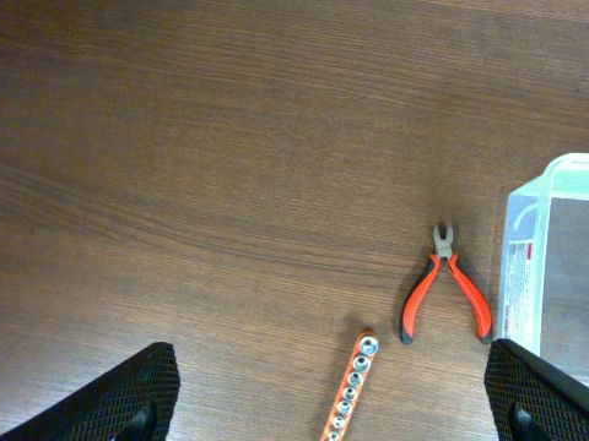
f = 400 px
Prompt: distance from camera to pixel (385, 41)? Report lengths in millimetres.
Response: Its depth is about 374 mm.

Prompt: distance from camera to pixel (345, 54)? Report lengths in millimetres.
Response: Its depth is about 379 mm.

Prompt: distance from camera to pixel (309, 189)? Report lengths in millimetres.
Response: Its depth is about 373 mm.

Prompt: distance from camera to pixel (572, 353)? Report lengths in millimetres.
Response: Its depth is about 324 mm.

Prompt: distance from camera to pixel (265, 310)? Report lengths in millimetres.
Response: Its depth is about 371 mm.

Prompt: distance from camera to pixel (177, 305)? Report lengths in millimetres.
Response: Its depth is about 384 mm.

